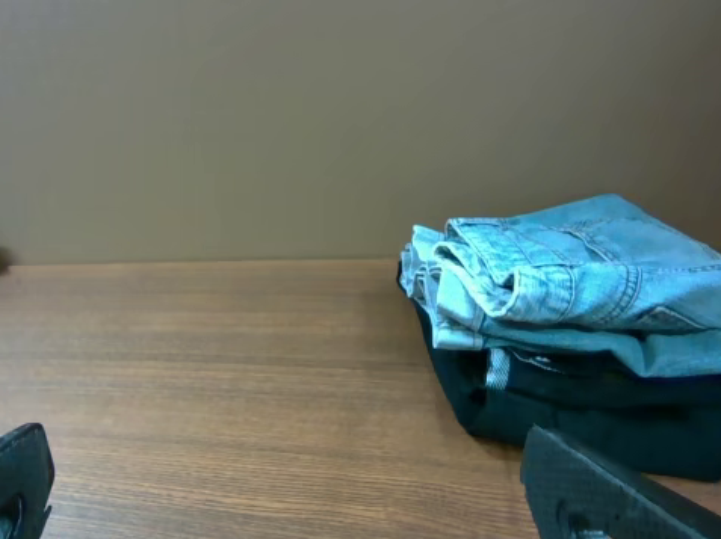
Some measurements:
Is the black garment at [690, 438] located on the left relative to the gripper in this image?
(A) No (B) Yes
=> A
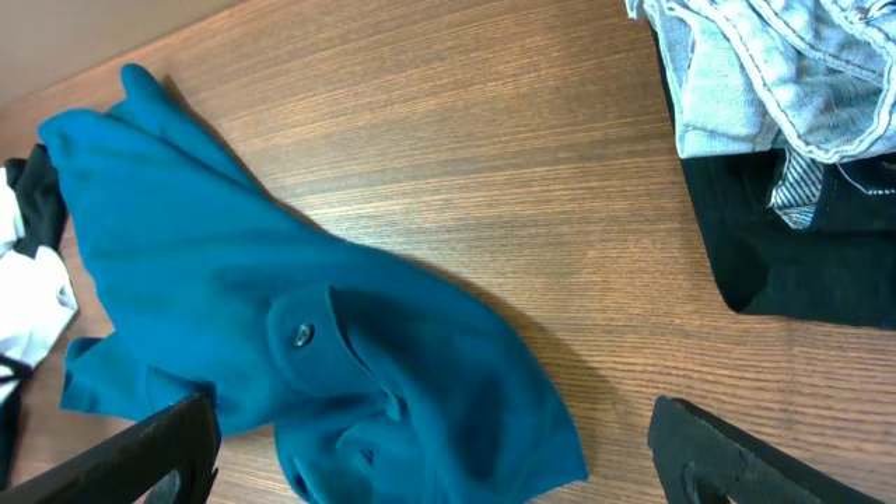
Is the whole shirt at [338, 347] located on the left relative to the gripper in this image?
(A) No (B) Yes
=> B
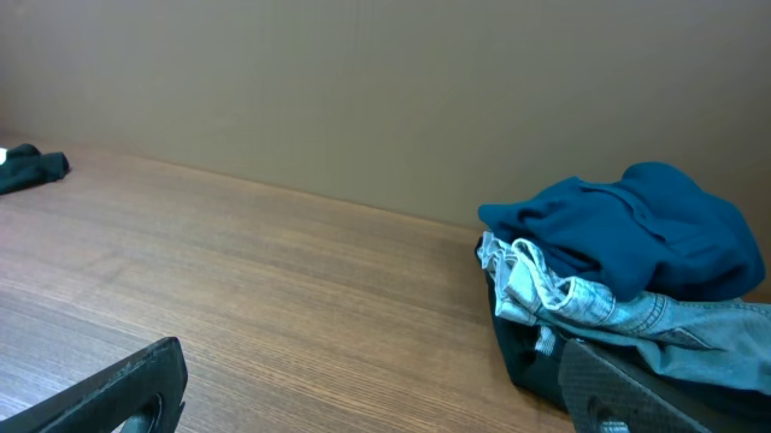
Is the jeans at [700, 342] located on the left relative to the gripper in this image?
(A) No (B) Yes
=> A
